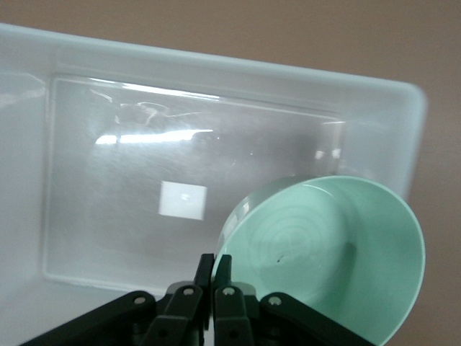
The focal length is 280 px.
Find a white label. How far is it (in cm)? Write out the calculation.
Position in the image: (183, 200)
Edge pixels: (159, 198), (205, 203)
Size in pixels = sqrt((205 - 159)^2 + (203 - 198)^2) = 46 px
True size ≈ 4.8 cm
Depth = focal length * true size / size in pixels = 280 * 4.8 / 46 = 29.2 cm
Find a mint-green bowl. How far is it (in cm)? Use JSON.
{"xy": [338, 252], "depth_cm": 19.2}
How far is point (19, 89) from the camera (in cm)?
24.2
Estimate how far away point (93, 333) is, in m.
0.092
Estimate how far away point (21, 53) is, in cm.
21.6
